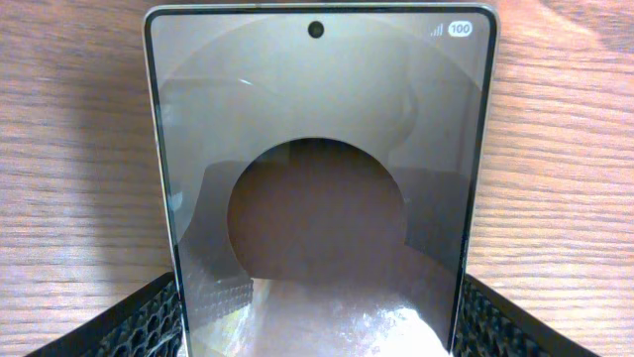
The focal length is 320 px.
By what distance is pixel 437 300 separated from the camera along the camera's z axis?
3.48 inches

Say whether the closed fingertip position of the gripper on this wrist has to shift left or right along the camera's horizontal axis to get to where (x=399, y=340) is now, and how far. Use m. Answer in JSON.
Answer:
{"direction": "right", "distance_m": 0.024}

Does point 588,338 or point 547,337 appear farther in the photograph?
point 588,338

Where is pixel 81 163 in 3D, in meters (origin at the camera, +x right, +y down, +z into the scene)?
(-0.061, -0.004, 0.081)

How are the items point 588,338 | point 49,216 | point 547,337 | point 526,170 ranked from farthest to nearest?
point 588,338 → point 526,170 → point 49,216 → point 547,337

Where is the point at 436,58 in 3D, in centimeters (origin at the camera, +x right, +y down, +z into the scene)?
(2.5, -2.6, 6.9)

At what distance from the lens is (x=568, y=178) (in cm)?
10.7

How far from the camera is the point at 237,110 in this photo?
2.81 inches

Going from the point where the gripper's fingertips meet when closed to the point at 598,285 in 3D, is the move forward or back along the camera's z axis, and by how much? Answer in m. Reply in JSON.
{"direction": "forward", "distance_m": 0.027}

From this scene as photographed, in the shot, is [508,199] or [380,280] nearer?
[380,280]

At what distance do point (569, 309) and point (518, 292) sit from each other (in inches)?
1.04

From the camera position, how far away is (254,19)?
0.067m

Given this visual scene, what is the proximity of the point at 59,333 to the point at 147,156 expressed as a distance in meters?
0.059

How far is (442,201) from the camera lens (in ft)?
0.260

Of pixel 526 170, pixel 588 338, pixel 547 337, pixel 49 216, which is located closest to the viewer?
pixel 547 337

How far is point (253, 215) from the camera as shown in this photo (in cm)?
8.0

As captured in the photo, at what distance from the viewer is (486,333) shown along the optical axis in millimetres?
80

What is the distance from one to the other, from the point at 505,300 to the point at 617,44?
8.7 cm

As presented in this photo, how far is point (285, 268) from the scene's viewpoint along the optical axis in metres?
0.085

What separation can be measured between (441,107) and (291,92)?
0.034m

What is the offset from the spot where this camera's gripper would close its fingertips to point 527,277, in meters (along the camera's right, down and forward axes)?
(0.077, 0.002, 0.021)

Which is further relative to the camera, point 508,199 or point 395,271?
point 508,199

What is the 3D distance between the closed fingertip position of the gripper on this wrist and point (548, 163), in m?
0.086

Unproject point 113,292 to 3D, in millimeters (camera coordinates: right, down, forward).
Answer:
(-59, 32, 92)

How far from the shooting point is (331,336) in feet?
0.303

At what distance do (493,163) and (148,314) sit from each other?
107 millimetres
